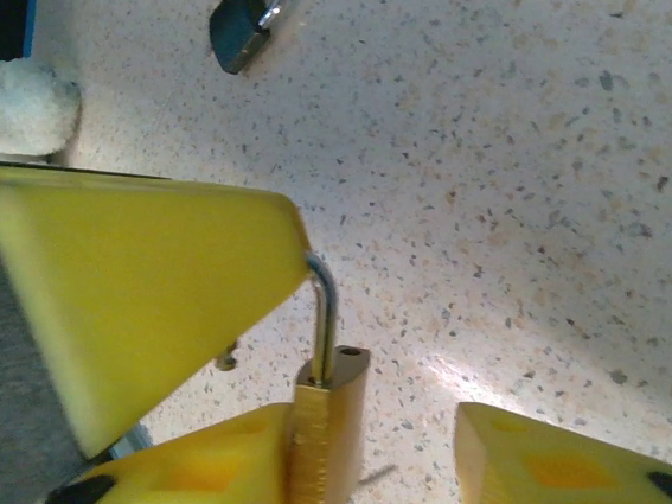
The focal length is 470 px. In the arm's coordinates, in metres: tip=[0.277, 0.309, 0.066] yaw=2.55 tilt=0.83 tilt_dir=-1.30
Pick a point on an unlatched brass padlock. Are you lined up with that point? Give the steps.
Unlatched brass padlock: pixel (325, 463)
Going straight down, the gripper lands at: (377, 426)
Gap right in the picture ≈ 0.000 m
Gap up in the picture ≈ -0.002 m
Picture right, in the arm's axes = (cos(yaw), sin(yaw)) = (cos(2.55), sin(2.55)) = (-0.830, 0.558)
Picture up, in the arm's axes = (-sin(yaw), cos(yaw)) = (-0.558, -0.830)
Move = gap right × picture right + gap up × picture up = 0.000 × (-0.830, 0.558) + (-0.002) × (-0.558, -0.830) = (0.001, 0.002) m
Goal = tip + move = (0.277, 0.309) + (0.001, 0.002) = (0.278, 0.311) m
Distance to move = √(0.001² + 0.002²) = 0.002 m
Lined up (within 0.02 m)? 0.002 < 0.02, so yes
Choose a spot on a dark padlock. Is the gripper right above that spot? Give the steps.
Dark padlock: pixel (243, 17)
Going straight down, the gripper lands at: (377, 426)
Gap right in the picture ≈ -0.106 m
Gap up in the picture ≈ 0.141 m
Picture right, in the arm's axes = (cos(yaw), sin(yaw)) = (cos(2.55), sin(2.55)) = (-0.830, 0.558)
Picture up, in the arm's axes = (-sin(yaw), cos(yaw)) = (-0.558, -0.830)
Move = gap right × picture right + gap up × picture up = -0.106 × (-0.830, 0.558) + 0.141 × (-0.558, -0.830) = (0.009, -0.176) m
Goal = tip + move = (0.277, 0.309) + (0.009, -0.176) = (0.286, 0.133) m
Distance to move = √(0.009² + (-0.176)²) = 0.176 m
Lined up (within 0.02 m)? 0.176 ≥ 0.02, so no
